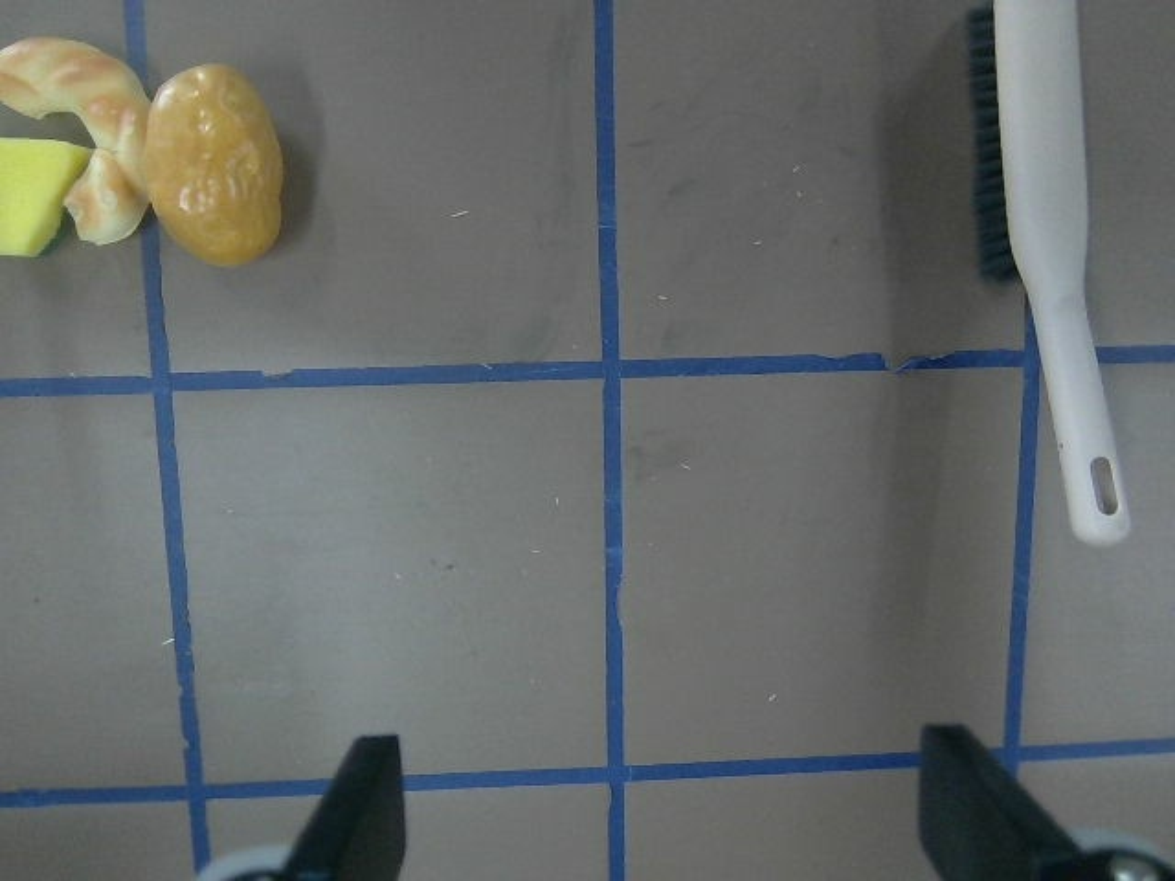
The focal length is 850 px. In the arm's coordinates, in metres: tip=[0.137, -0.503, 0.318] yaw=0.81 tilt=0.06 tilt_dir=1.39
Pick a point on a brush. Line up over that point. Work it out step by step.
Brush: pixel (1025, 46)
Going straight down, the gripper lands at: (590, 505)
Gap right in the picture ≈ 0.213 m
Gap up in the picture ≈ 0.225 m
Picture right, in the arm's axes = (cos(yaw), sin(yaw)) = (cos(0.81), sin(0.81)) = (0.689, 0.724)
Picture up, in the arm's axes = (-sin(yaw), cos(yaw)) = (-0.724, 0.689)
Move = gap right · picture right + gap up · picture up = 0.213 · (0.689, 0.724) + 0.225 · (-0.724, 0.689) = (-0.016, 0.309) m
Goal = tip + move = (0.137, -0.503) + (-0.016, 0.309) = (0.121, -0.194) m
Distance to move = √((-0.016)² + 0.309²) = 0.309 m
Lined up before moving (within 0.02 m)? 0.309 ≥ 0.02, so no
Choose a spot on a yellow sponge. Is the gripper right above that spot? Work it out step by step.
Yellow sponge: pixel (39, 169)
Going straight down, the gripper lands at: (590, 505)
Gap right in the picture ≈ -0.270 m
Gap up in the picture ≈ 0.182 m
Picture right, in the arm's axes = (cos(yaw), sin(yaw)) = (cos(0.81), sin(0.81)) = (0.689, 0.724)
Picture up, in the arm's axes = (-sin(yaw), cos(yaw)) = (-0.724, 0.689)
Move = gap right · picture right + gap up · picture up = -0.270 · (0.689, 0.724) + 0.182 · (-0.724, 0.689) = (-0.318, -0.070) m
Goal = tip + move = (0.137, -0.503) + (-0.318, -0.070) = (-0.181, -0.573) m
Distance to move = √((-0.318)² + (-0.070)²) = 0.326 m
Lined up (within 0.02 m)? 0.326 ≥ 0.02, so no
